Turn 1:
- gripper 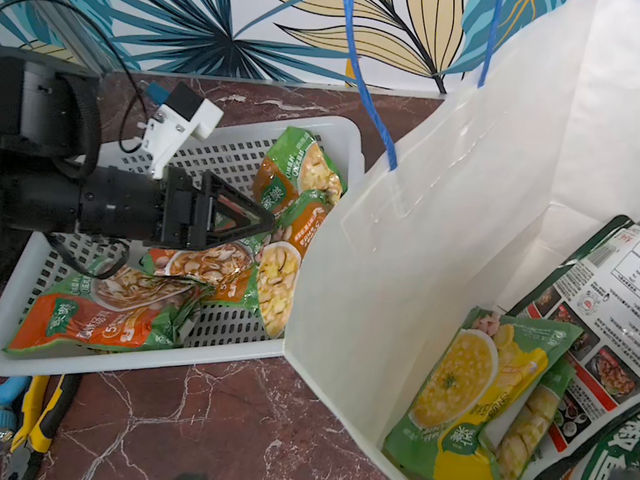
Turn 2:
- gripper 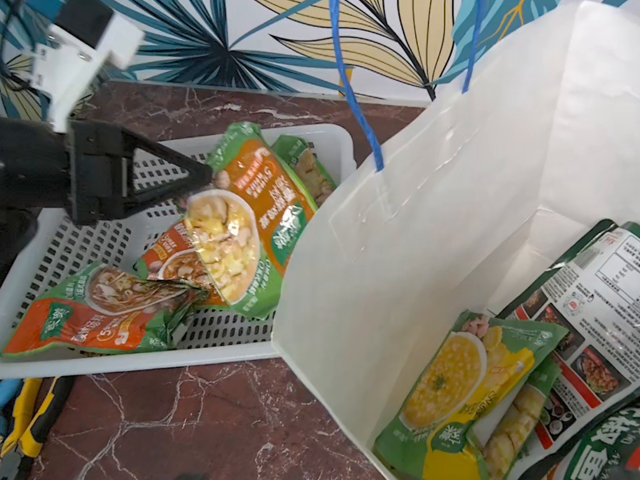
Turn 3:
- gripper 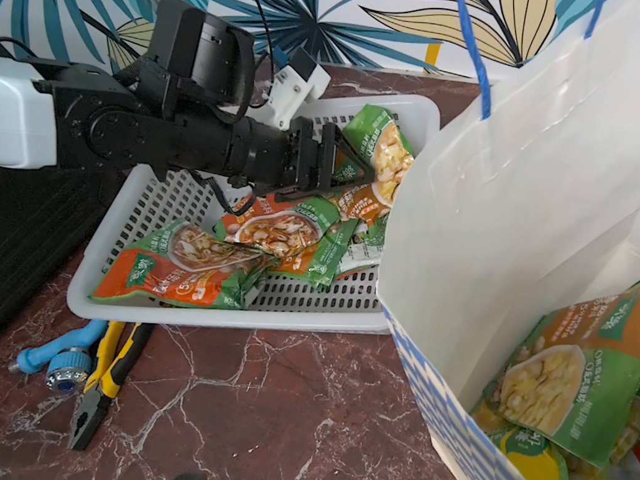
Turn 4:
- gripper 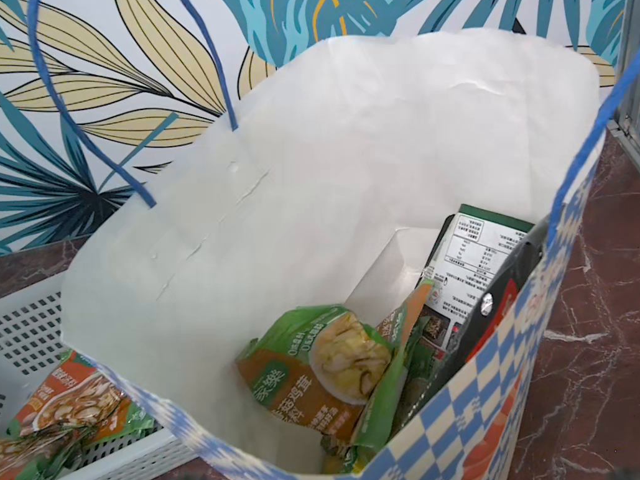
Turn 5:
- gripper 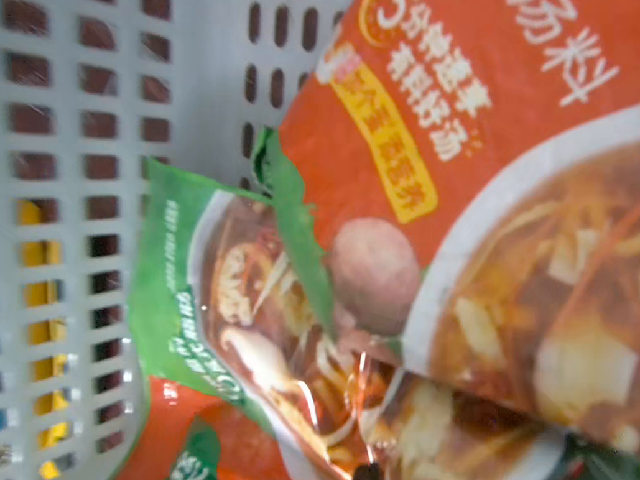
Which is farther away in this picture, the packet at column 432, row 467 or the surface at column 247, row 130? The surface at column 247, row 130.
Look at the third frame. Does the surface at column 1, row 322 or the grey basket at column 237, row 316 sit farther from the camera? The surface at column 1, row 322.
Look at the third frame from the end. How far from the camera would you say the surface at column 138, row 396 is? Approximately 19.6 inches.
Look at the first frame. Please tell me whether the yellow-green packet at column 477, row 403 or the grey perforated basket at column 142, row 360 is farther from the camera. The grey perforated basket.
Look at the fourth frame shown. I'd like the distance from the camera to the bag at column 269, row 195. Approximately 13.3 inches.
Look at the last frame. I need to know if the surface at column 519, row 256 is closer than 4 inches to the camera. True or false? True.
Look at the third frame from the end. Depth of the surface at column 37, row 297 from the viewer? Approximately 25.1 inches.
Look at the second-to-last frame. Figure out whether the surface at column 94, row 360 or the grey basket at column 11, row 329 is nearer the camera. The surface at column 94, row 360.
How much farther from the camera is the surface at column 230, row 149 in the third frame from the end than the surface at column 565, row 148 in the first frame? 3.0 inches.
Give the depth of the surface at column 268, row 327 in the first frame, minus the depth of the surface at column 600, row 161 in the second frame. 6.0 inches.
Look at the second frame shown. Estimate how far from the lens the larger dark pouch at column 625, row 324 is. Approximately 10.8 inches.
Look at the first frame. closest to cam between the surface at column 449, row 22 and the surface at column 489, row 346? The surface at column 489, row 346.
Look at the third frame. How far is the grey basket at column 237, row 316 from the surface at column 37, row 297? Approximately 15.4 inches.
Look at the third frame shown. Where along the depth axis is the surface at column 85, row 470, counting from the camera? Approximately 18.5 inches.
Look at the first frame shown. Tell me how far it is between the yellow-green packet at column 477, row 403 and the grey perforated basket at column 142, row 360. Approximately 11.2 inches.
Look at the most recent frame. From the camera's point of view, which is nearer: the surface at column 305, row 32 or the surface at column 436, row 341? The surface at column 436, row 341.
